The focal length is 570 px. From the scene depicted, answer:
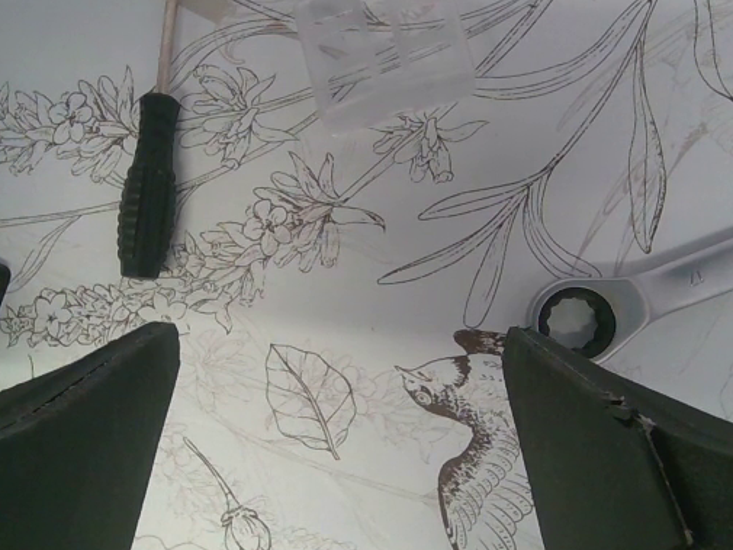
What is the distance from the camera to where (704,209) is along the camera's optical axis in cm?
20.9

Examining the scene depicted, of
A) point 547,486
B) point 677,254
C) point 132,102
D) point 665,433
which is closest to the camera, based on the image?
point 665,433

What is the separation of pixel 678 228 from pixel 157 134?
20.1 centimetres

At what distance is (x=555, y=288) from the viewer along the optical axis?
0.672 ft

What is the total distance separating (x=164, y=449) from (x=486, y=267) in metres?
0.147

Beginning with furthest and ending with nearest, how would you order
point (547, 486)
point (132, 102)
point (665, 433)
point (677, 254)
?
point (132, 102) → point (677, 254) → point (547, 486) → point (665, 433)

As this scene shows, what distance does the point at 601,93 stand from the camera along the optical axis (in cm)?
21.5

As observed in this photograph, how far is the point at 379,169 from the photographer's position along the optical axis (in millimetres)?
223

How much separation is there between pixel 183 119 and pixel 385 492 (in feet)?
0.558

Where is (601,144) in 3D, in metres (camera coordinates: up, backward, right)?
(0.049, -0.214, 0.088)

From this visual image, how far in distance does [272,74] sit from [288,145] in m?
0.031

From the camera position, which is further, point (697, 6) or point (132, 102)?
point (132, 102)

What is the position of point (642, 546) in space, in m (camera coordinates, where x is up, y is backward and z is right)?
(-0.040, -0.085, 0.041)

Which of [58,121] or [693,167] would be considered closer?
[693,167]

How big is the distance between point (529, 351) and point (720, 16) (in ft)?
0.542

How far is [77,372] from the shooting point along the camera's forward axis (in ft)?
0.332

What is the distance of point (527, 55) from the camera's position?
219mm

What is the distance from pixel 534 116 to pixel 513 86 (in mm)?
15

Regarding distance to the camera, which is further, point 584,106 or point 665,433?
point 584,106

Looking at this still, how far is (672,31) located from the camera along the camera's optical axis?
0.213 metres

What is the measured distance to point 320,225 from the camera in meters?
0.225

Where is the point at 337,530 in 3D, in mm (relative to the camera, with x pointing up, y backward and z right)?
(-98, -219, -11)

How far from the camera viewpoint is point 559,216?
0.705ft
